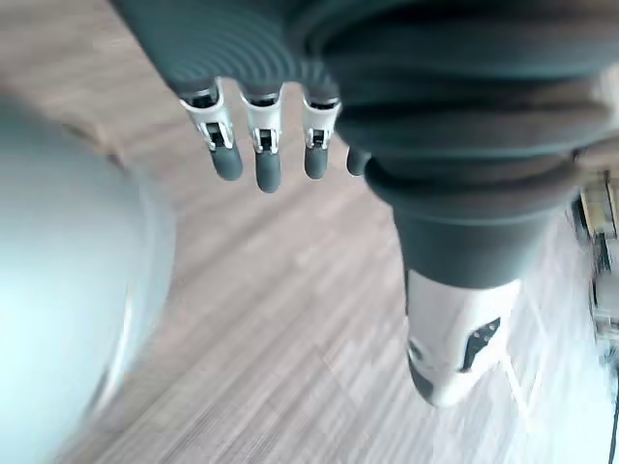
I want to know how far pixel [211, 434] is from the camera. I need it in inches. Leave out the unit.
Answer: 23.5
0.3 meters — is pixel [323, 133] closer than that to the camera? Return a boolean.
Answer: true
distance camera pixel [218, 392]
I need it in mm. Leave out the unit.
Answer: 609
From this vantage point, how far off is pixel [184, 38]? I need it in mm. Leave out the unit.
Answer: 60
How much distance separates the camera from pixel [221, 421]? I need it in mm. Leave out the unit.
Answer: 613
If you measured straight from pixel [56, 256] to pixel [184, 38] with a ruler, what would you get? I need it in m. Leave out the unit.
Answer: 0.114
